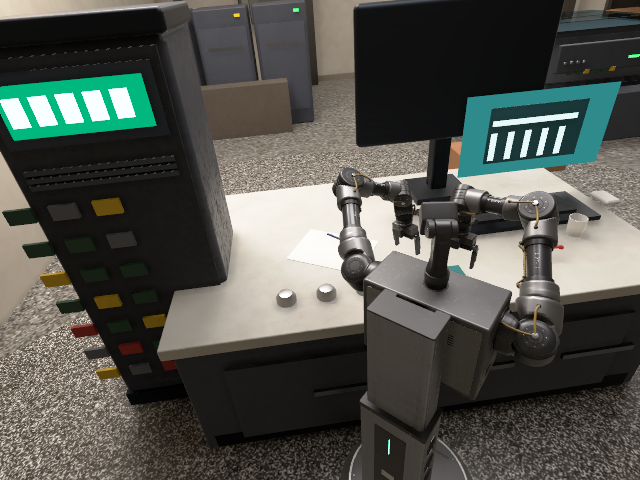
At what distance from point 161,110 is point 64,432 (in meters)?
1.878

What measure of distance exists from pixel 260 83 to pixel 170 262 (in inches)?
187.82

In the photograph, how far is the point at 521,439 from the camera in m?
1.945

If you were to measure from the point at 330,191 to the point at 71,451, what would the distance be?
2064mm

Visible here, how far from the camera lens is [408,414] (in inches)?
42.39

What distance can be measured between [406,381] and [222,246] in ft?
3.843

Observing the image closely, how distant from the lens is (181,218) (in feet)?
5.475

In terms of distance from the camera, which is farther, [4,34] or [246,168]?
[246,168]

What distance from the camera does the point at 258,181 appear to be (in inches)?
186.68

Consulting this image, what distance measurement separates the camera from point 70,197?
1561 millimetres

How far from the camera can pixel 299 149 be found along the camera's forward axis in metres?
5.556

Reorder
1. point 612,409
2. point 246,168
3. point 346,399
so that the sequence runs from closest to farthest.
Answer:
point 346,399, point 612,409, point 246,168

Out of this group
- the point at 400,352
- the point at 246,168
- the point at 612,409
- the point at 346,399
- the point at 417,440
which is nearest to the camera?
the point at 400,352

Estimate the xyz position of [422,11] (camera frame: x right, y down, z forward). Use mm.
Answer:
(485, -1081, 1861)

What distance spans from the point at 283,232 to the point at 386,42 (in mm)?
1111

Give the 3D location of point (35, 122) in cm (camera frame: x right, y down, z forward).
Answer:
(-99.9, -41.3, 138.2)

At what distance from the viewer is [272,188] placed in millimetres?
4551

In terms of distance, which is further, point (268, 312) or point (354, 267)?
point (268, 312)

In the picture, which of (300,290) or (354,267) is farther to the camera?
(300,290)

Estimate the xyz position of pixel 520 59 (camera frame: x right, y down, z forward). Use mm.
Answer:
(1037, -934, 2035)

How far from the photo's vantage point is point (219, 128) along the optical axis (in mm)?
6071

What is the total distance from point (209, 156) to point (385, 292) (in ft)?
3.954

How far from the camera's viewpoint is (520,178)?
259.8cm
